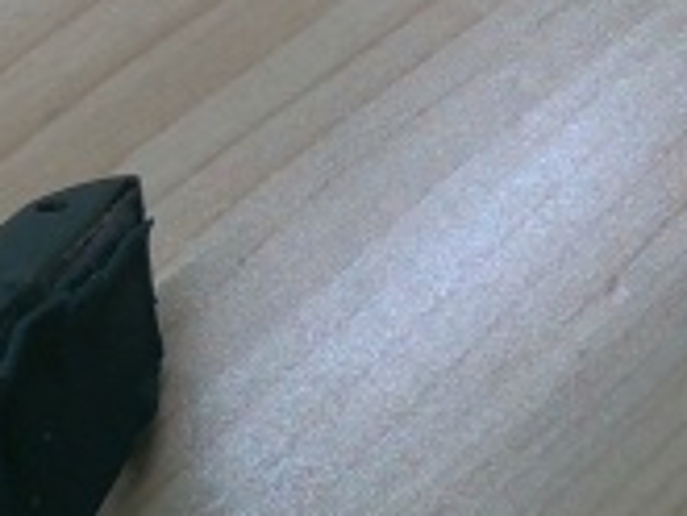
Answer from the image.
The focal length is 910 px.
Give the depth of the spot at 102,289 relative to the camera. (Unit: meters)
about 0.083 metres

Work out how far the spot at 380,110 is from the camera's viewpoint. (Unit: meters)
about 0.119 metres

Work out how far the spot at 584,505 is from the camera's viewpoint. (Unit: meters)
about 0.096 metres

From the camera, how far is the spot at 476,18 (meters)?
about 0.125 metres

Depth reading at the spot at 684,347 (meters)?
about 0.103 metres

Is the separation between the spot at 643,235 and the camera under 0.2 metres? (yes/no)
yes

